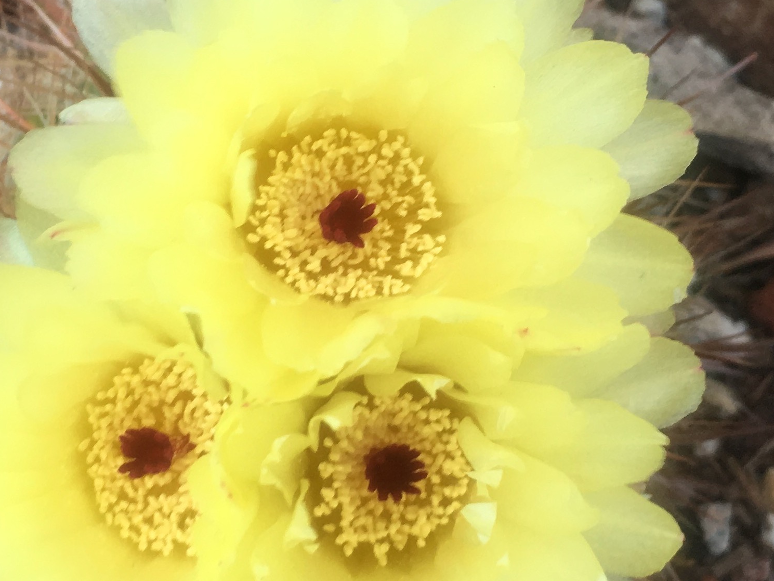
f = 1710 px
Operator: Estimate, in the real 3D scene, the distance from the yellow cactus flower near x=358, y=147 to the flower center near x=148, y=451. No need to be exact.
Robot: 3 cm
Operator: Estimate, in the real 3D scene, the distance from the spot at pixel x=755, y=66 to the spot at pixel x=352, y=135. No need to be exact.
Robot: 8 cm
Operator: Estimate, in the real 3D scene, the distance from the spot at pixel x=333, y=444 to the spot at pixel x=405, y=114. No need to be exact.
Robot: 3 cm
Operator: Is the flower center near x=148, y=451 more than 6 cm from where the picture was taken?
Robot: Yes
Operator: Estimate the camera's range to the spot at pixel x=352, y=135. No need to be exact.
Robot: 14 cm
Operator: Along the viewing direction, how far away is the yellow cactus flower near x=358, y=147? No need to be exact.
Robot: 14 cm
